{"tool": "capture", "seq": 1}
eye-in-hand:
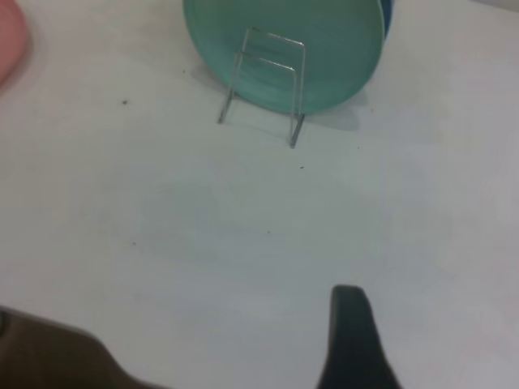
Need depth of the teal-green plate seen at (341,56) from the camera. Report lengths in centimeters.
49.6 centimeters or so.

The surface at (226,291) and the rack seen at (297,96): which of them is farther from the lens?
The rack seen at (297,96) is the more distant one.

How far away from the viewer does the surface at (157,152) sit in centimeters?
About 51.4 centimeters.

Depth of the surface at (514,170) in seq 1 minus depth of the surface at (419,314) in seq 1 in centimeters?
Around 9.3 centimeters, I think.

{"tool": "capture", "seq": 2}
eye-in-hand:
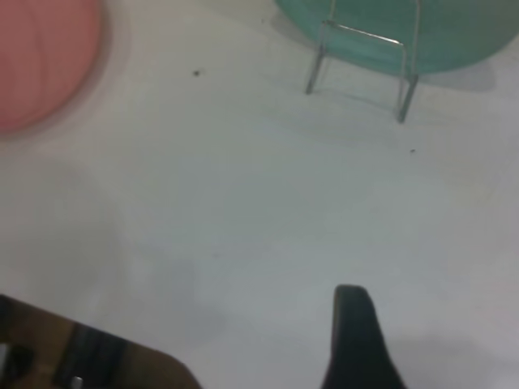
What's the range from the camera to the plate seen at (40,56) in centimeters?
Approximately 48.8 centimeters.

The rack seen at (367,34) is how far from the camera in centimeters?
I'd estimate 42.3 centimeters.

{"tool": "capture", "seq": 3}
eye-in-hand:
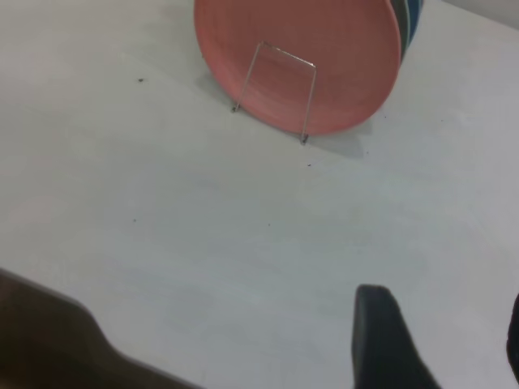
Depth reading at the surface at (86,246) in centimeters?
44.0 centimeters, roughly.

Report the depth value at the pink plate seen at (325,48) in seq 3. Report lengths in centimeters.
Around 48.5 centimeters.

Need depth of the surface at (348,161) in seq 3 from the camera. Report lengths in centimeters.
52.8 centimeters, roughly.

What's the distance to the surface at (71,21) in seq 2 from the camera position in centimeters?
The camera is 49.3 centimeters from the surface at (71,21) in seq 2.

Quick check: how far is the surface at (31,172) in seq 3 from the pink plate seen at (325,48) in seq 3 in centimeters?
Looks like 30.5 centimeters.

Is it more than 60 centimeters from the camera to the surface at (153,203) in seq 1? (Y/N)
N.

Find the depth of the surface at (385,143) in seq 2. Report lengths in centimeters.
Somewhere near 41.7 centimeters.

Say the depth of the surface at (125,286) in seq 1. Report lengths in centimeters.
The depth is 43.8 centimeters.

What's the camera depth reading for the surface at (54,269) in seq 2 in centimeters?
43.0 centimeters or so.

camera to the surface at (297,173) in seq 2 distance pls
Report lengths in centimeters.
The depth is 42.1 centimeters.

